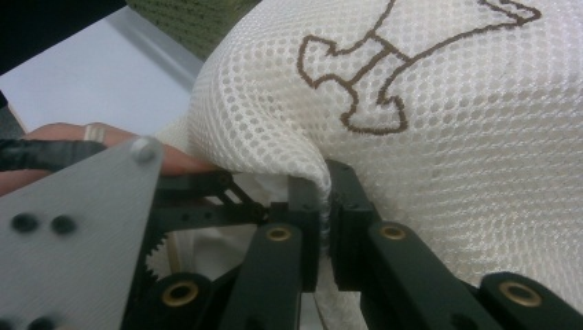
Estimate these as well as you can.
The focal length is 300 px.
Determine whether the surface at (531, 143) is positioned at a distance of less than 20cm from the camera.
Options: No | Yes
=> Yes
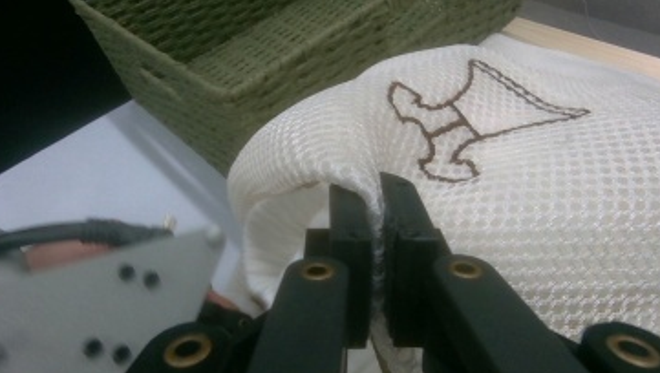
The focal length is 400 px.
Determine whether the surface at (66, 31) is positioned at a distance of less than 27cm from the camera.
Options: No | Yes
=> No
